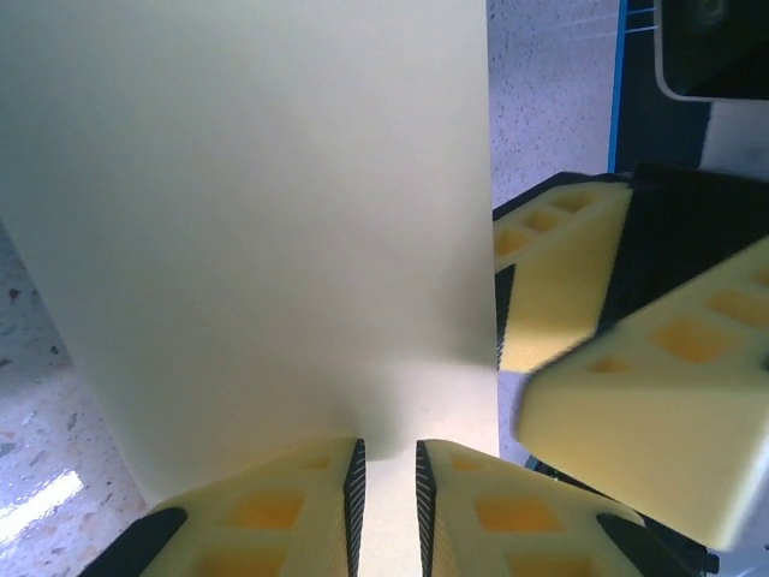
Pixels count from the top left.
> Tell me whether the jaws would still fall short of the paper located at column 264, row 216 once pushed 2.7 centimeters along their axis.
no
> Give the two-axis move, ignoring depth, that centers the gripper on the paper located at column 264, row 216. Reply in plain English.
Relative to where the gripper currently aims, the paper located at column 264, row 216 lies 2.3 centimeters to the left and 4.6 centimeters up.
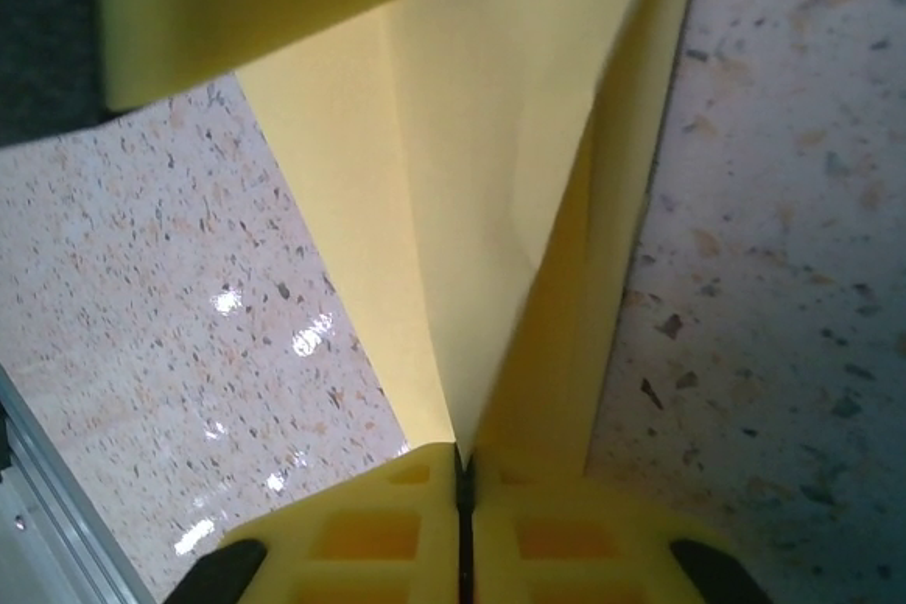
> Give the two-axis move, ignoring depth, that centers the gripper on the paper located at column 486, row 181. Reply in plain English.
Relative to where the gripper currently aims, the paper located at column 486, row 181 lies 0.3 centimeters to the right and 4.3 centimeters up.
